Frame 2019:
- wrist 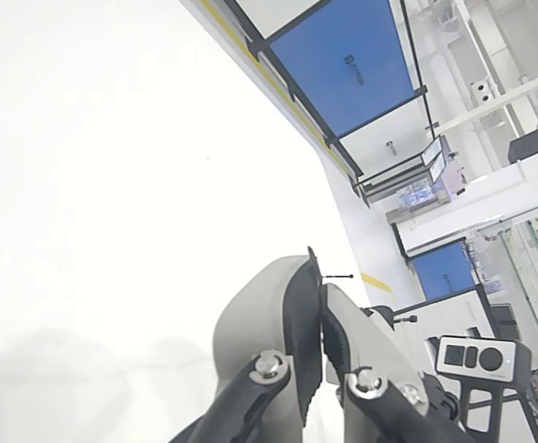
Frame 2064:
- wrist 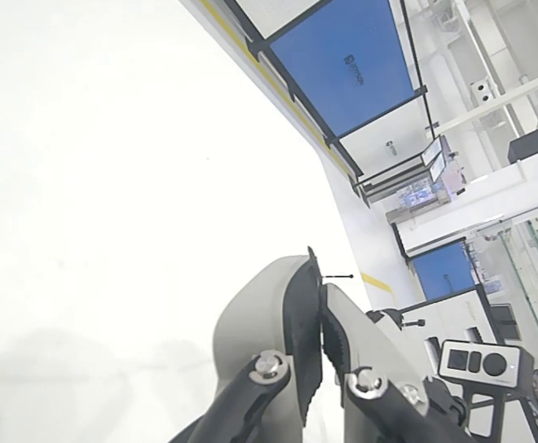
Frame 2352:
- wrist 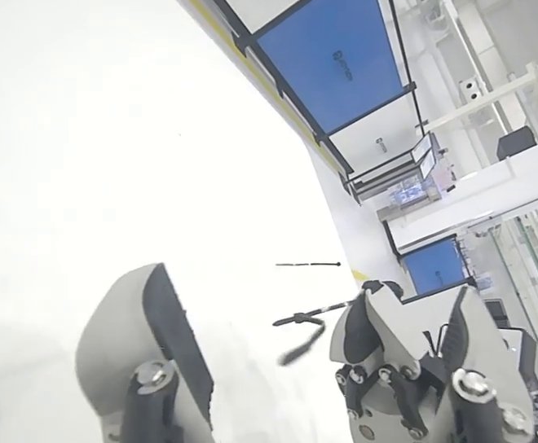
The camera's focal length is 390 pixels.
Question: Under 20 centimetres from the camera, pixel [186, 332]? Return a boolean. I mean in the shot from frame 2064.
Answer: False

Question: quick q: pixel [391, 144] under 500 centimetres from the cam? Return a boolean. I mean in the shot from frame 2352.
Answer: True

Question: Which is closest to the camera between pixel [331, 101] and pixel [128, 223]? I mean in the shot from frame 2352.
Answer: Pixel [128, 223].

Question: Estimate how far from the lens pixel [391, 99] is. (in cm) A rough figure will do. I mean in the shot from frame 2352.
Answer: 340 centimetres.

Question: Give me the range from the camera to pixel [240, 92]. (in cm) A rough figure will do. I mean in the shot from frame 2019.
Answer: 52 centimetres.

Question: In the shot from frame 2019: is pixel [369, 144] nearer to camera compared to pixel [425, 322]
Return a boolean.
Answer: False

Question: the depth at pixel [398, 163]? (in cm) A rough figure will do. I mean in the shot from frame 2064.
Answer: 429 centimetres.

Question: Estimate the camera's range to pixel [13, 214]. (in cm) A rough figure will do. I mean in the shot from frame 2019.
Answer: 19 centimetres.

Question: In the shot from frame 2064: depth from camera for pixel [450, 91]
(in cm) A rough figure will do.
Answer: 469 centimetres.

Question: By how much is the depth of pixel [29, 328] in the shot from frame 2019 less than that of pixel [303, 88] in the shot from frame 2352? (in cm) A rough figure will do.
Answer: 285 centimetres.

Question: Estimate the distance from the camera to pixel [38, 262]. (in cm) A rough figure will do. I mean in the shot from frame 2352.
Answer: 19 centimetres.

